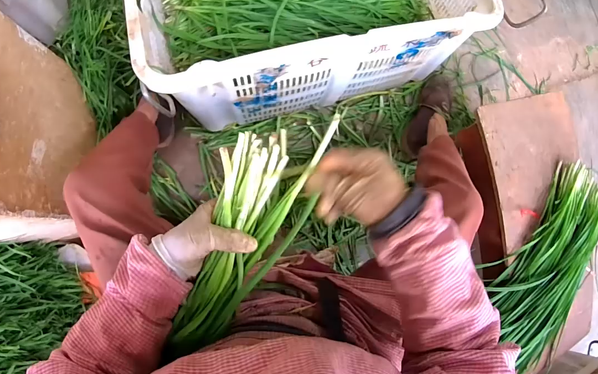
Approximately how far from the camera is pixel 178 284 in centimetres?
31.5

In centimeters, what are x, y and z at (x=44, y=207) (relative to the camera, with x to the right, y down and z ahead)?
(-38.5, 3.6, 41.3)

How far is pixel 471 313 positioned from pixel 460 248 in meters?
0.065

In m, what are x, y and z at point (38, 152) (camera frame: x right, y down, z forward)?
(-0.424, -0.055, 0.434)

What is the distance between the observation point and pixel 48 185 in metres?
0.444

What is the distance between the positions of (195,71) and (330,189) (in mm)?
276

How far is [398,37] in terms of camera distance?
1.685 feet

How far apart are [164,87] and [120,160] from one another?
138 mm

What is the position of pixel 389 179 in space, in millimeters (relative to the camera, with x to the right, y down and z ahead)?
(83, -6, 302)

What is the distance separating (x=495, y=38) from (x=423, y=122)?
47.2 cm

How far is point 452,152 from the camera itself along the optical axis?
24.17 inches

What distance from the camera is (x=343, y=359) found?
243mm

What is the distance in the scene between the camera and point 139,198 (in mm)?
450

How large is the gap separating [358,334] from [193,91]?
0.441m

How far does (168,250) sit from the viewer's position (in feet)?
1.042

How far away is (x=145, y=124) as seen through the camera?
642 mm

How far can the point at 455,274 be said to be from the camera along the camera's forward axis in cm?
29.1
